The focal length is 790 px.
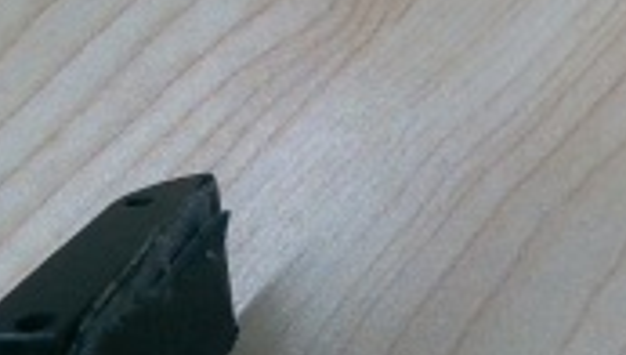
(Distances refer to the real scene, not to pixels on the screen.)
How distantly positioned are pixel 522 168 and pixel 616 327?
2.7 cm

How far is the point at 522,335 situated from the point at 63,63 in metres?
0.08

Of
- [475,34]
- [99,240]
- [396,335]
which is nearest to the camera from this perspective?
[99,240]

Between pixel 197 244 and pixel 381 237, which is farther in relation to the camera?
pixel 381 237

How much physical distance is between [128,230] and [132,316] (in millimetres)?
12

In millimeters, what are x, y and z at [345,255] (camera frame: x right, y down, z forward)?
(5, 11, 110)

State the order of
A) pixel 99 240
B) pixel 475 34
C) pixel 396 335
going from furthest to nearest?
pixel 475 34 → pixel 396 335 → pixel 99 240

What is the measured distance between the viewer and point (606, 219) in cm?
10.5

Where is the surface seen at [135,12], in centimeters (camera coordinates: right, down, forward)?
(-2.7, -2.6, 13.6)

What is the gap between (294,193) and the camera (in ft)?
0.38

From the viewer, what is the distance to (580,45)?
4.72 inches

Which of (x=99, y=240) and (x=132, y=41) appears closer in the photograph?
(x=99, y=240)

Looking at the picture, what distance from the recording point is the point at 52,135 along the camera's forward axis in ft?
0.42

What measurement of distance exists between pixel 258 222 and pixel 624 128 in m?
0.06

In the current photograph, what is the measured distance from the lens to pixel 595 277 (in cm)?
10.2

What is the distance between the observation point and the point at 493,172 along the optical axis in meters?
0.11

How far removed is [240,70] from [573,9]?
5.3 cm

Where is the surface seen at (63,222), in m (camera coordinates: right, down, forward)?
(-0.034, 0.007, 0.119)

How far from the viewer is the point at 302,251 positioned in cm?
11.1

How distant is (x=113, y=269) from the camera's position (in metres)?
0.08

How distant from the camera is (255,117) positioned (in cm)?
12.3
